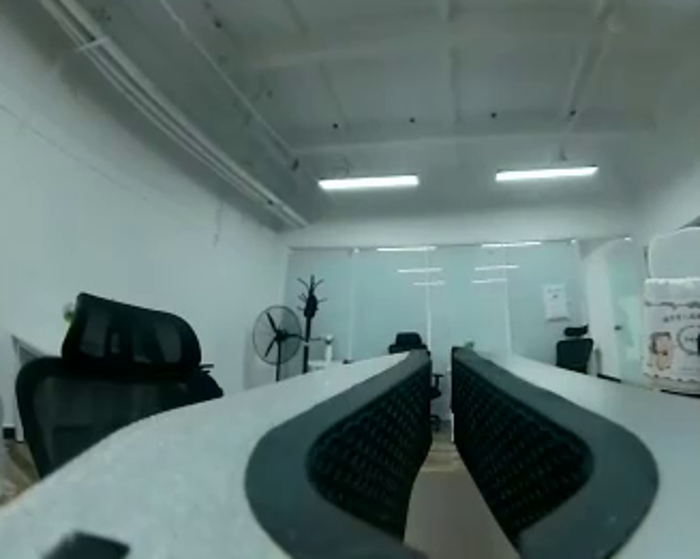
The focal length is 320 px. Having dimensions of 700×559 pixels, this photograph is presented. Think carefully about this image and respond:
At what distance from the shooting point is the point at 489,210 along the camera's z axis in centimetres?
421.9

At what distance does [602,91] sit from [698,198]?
169.6cm

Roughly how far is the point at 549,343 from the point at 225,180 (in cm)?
452.6

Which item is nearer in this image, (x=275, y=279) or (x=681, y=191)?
(x=681, y=191)

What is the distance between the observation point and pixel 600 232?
12.003ft

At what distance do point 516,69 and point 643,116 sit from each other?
6.774 ft

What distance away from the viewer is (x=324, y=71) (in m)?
2.998

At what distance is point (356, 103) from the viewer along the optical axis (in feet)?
11.422

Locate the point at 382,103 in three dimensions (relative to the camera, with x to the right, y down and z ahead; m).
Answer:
(0.311, -2.037, 3.413)

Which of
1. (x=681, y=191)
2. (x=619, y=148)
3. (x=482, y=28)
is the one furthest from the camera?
(x=619, y=148)

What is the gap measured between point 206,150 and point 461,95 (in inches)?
109.96

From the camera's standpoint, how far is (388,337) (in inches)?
170.55

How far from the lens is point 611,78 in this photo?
230.6 centimetres

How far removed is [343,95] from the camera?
11.013 ft

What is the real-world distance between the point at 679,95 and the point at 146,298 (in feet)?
19.699

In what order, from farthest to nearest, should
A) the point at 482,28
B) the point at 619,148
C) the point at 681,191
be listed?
1. the point at 619,148
2. the point at 681,191
3. the point at 482,28

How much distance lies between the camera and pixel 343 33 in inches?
97.33

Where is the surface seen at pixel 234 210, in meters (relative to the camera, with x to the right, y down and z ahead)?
(-1.488, -0.814, 4.105)

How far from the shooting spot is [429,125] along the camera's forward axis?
11.836 ft

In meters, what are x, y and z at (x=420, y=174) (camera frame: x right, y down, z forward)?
(1.045, -1.576, 4.648)

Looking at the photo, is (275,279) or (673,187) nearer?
(673,187)

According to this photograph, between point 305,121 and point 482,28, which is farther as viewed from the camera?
point 305,121

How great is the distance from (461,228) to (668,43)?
11.363ft
